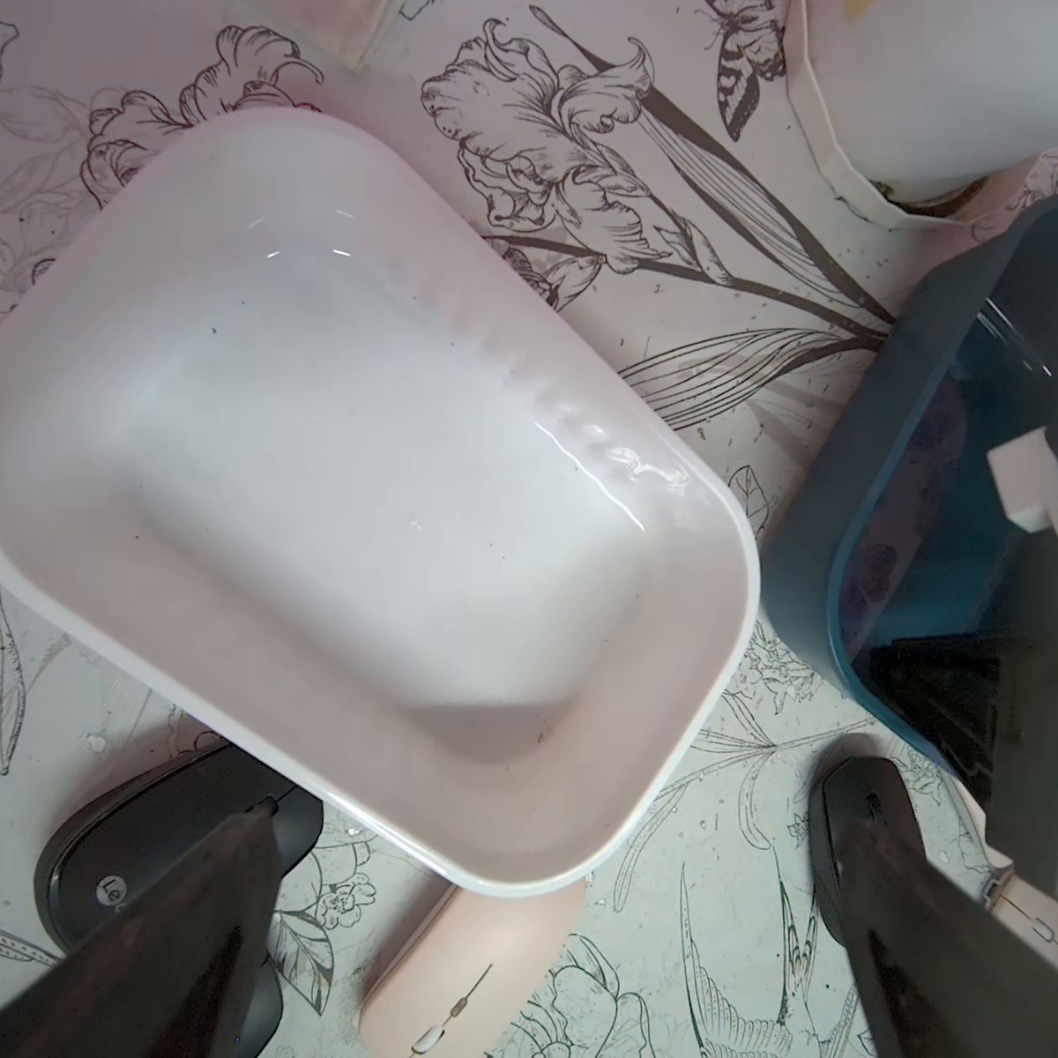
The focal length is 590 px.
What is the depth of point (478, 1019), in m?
0.249
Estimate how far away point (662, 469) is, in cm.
23.3
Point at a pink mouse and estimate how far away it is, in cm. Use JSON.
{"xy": [473, 970], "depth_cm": 24.7}
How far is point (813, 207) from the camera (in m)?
0.306
